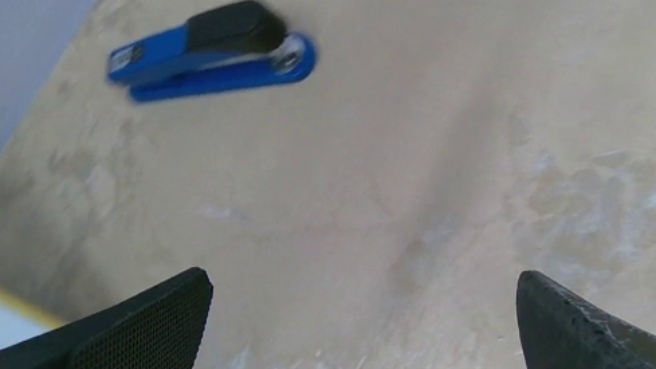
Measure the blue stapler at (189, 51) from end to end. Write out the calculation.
Physical span ≈ 14.6 cm
Edge pixels: (108, 62), (308, 36)
Apparent span = √((308 - 108)² + (62 - 36)²) = 202 px
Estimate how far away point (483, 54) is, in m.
0.335
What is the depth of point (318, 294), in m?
0.329
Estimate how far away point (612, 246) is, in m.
0.290
